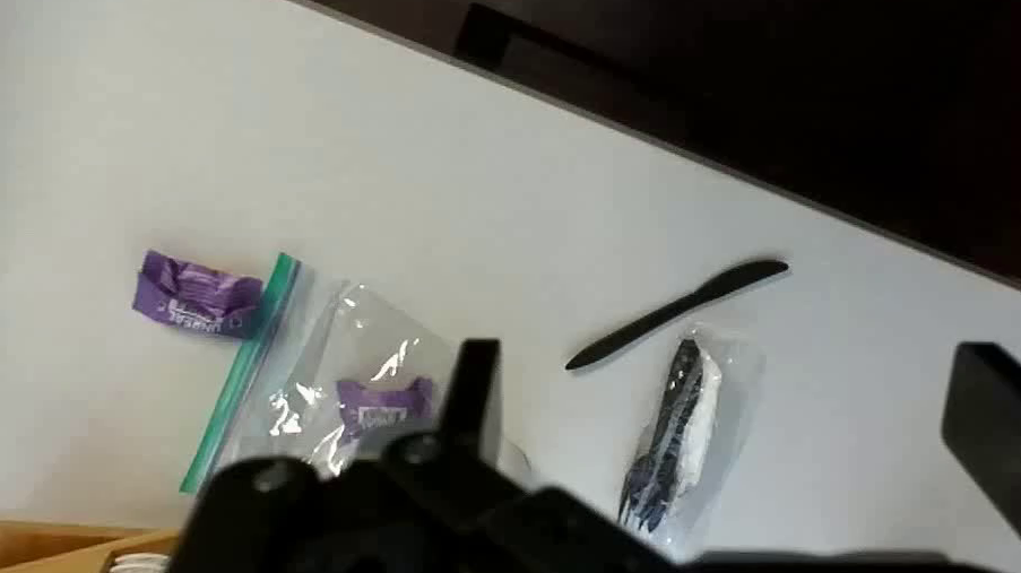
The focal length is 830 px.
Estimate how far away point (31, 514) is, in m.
0.581
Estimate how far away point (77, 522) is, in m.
0.587
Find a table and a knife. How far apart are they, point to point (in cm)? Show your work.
Table: pixel (344, 159), depth ~ 50.0 cm
Knife: pixel (677, 309), depth ~ 55.7 cm
Difference in the image plane ~ 22.8 cm
Depth difference = 55.7 - 50.0 = 5.7 cm
Straight-line distance = sqrt(difference in the image plane**2 + depth difference**2) = sqrt(22.8**2 + 5.7**2) = 23.5 cm
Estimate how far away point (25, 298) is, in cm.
51.7
